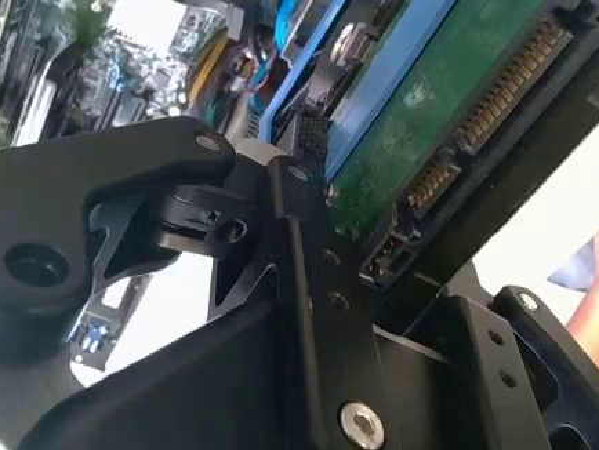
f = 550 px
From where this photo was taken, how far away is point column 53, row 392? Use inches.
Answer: 2.7 inches, roughly.
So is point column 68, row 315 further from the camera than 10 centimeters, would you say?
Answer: No.
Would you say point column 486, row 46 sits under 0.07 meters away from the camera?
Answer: No.
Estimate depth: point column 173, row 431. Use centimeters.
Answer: The depth is 6.3 centimeters.
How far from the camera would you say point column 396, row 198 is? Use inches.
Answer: Estimated at 4.2 inches.
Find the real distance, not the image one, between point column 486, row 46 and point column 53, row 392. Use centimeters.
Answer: Approximately 8.6 centimeters.
